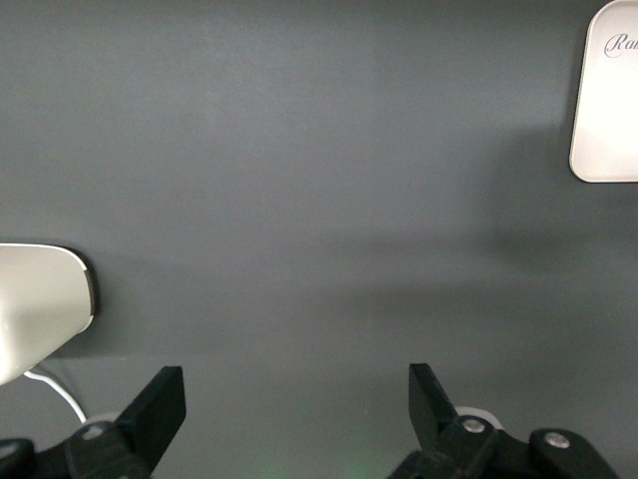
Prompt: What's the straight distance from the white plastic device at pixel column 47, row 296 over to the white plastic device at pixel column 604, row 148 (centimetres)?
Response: That's roughly 74.1 cm.

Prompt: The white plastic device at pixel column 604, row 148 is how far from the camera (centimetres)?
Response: Roughly 51.2 cm from the viewpoint.

